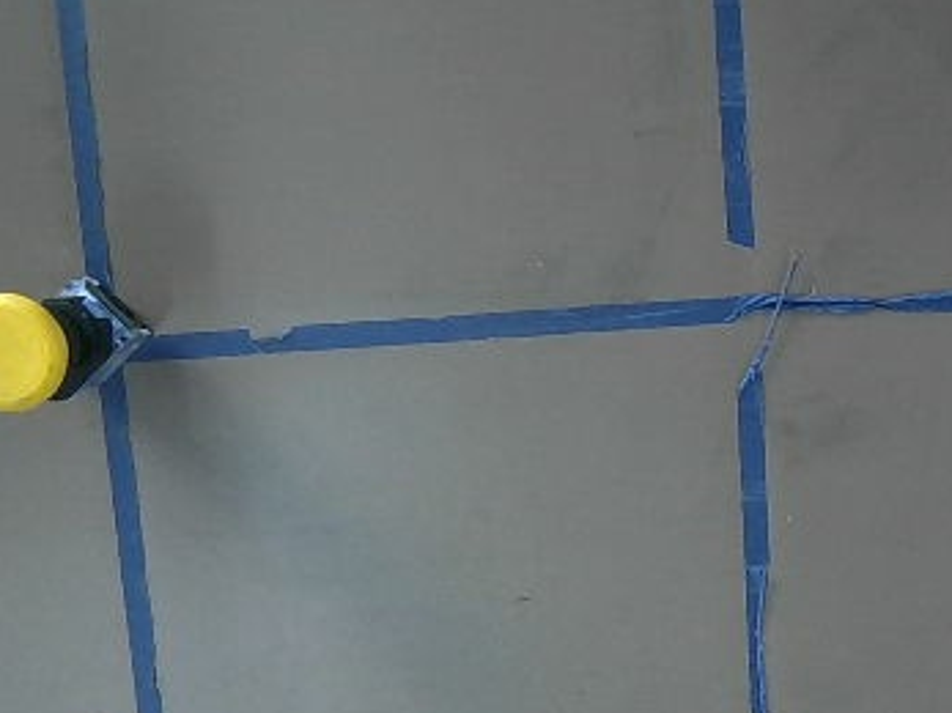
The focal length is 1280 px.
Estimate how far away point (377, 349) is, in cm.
48.1
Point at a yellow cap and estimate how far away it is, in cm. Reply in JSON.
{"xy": [4, 341], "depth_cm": 40.5}
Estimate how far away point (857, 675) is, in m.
0.500
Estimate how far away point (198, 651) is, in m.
0.497
